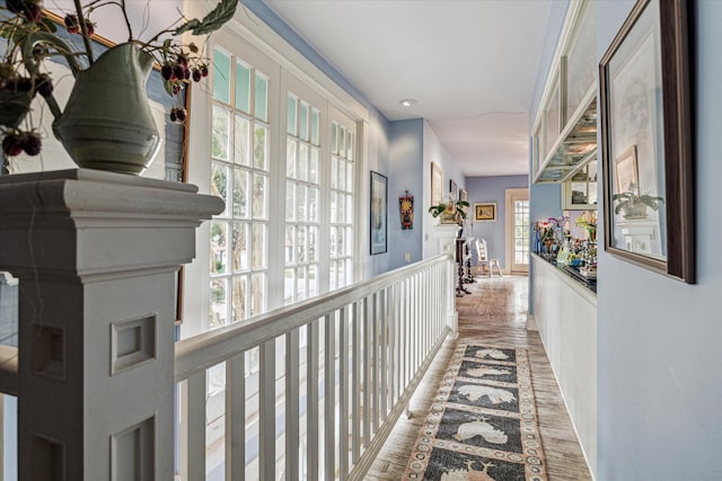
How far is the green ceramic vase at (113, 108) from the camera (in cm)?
52.6
